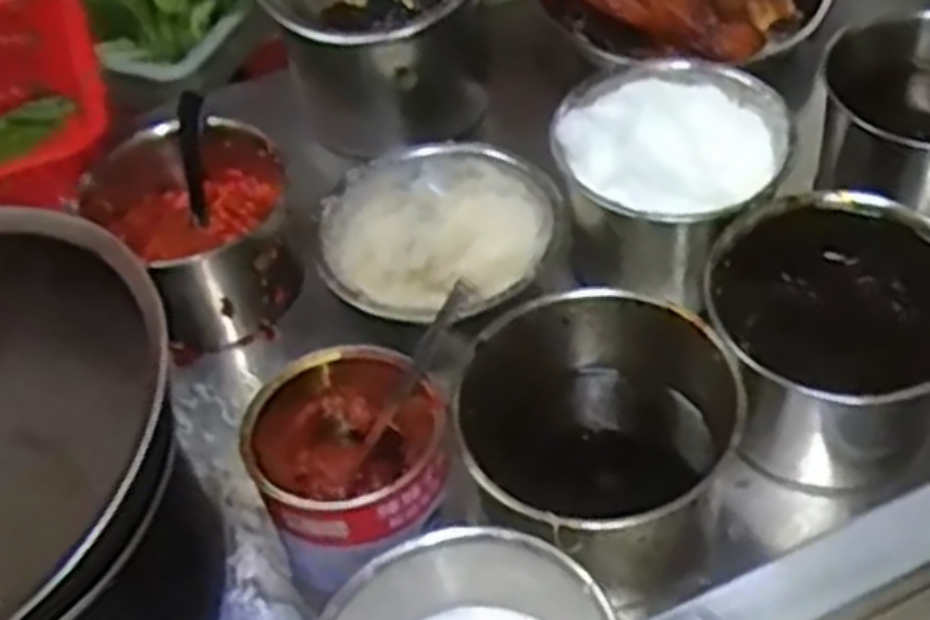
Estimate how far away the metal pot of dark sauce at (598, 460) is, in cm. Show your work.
Endpoints: (614, 288), (616, 592)
Real span: about 17.6 cm
Apparent span = sqrt((616 - 614)^2 + (592 - 288)^2) = 304 px
Focal length: about 1130 px
Distance from the camera = focal length * real span / apparent span = 1130 * 17.6 / 304 = 65.4 cm
